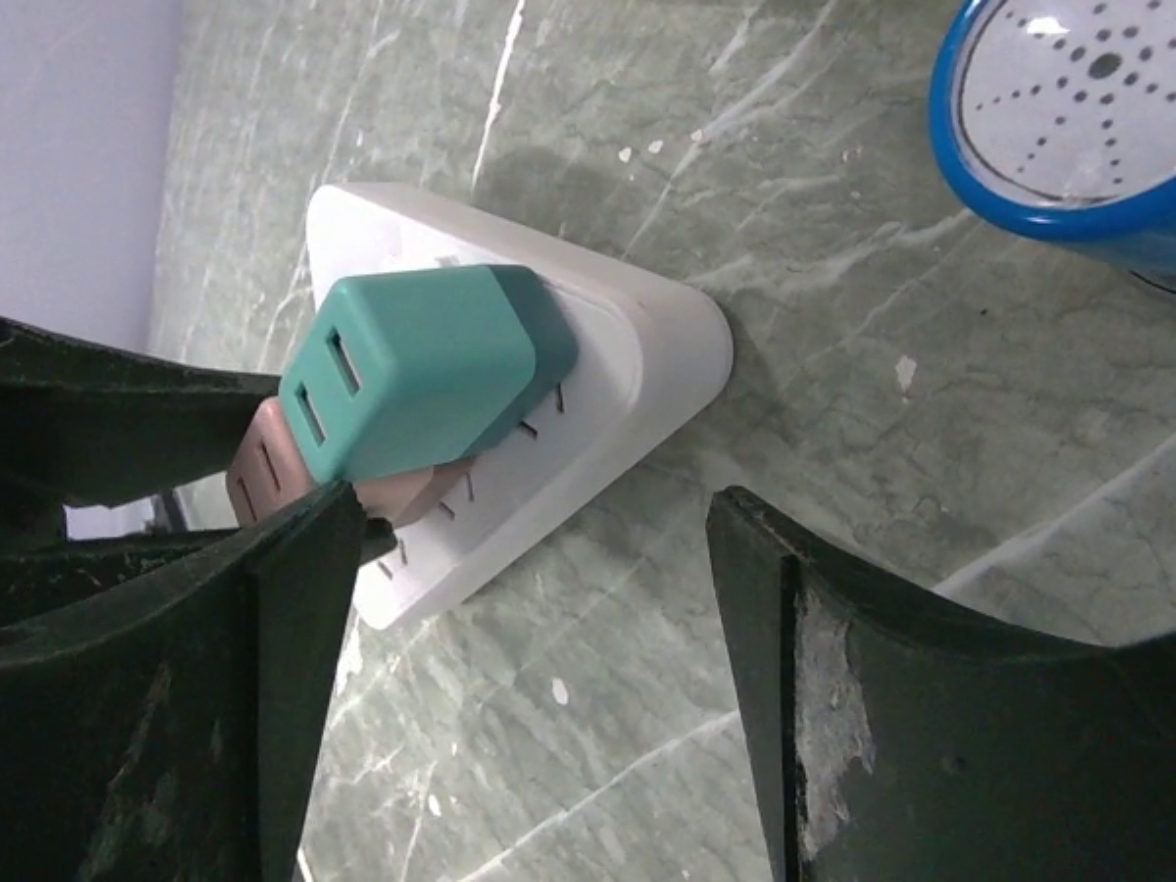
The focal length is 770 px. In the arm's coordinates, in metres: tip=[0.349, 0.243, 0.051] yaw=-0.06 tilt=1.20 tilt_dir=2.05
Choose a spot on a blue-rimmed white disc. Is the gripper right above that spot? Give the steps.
Blue-rimmed white disc: at (1077, 79)
Spot straight below the gripper: (697, 485)
Gap right in the image ~ 0.099 m
Gap up in the image ~ 0.038 m
Image right, in the arm's axes = (cos(yaw), sin(yaw)) = (cos(-0.06), sin(-0.06)) = (0.998, -0.060)
Image up, in the arm's axes = (-sin(yaw), cos(yaw)) = (0.060, 0.998)
Move = gap right * image right + gap up * image up = 0.099 * (0.998, -0.060) + 0.038 * (0.060, 0.998) = (0.101, 0.032) m
New position = tip + move = (0.349, 0.243) + (0.101, 0.032) = (0.450, 0.275) m
Distance to move = sqrt(0.101**2 + 0.032**2) = 0.106 m
Lined up (within 0.02 m)? 0.106 >= 0.02, so no
